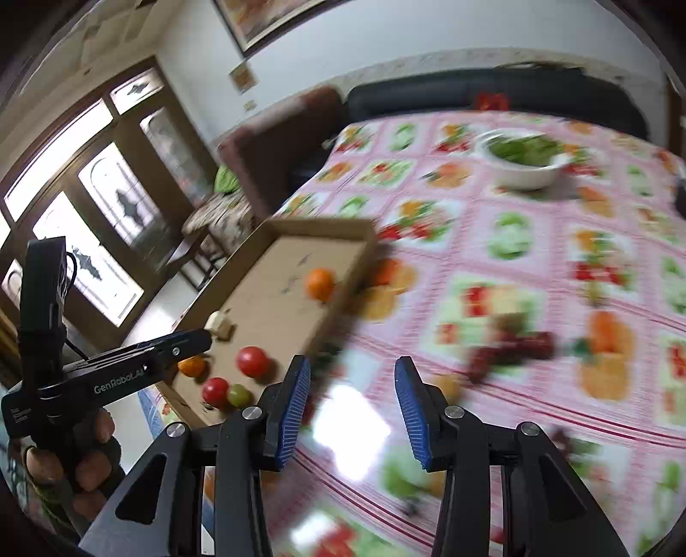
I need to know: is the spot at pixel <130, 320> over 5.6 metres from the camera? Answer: No.
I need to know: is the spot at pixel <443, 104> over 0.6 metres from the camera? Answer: Yes.
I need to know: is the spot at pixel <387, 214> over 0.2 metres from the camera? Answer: Yes.
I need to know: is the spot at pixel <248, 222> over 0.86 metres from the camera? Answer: Yes.
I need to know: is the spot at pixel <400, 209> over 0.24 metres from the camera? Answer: Yes.
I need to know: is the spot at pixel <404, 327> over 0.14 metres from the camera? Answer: Yes.
